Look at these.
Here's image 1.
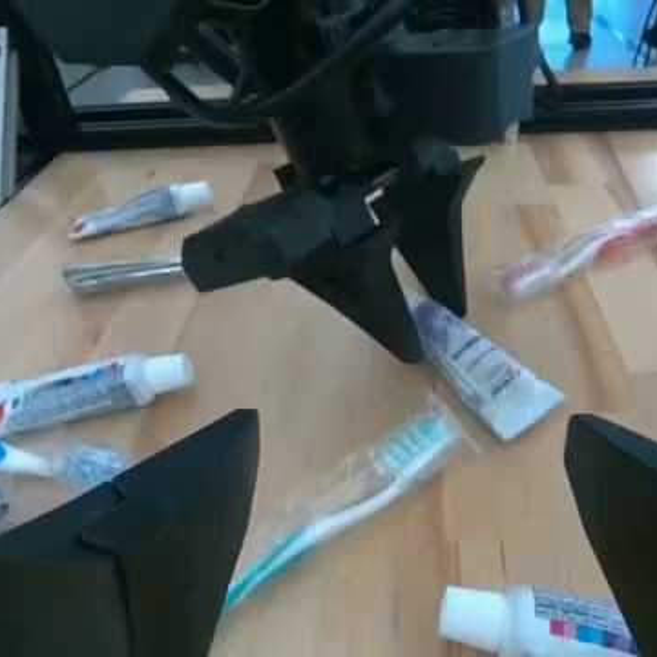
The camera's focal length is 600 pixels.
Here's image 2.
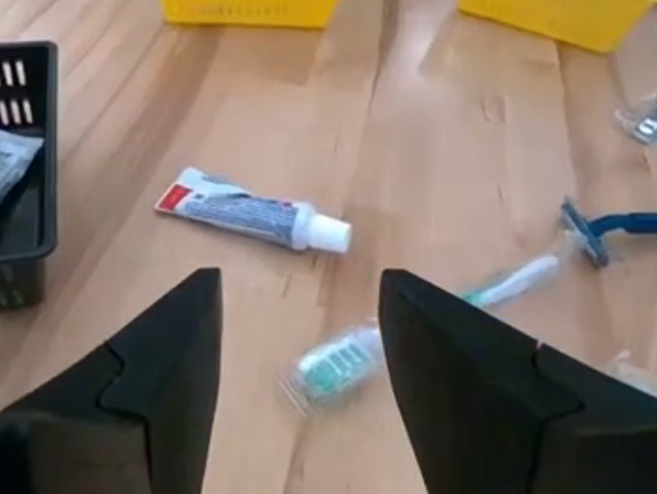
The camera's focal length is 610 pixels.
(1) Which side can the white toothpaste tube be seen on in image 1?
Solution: right
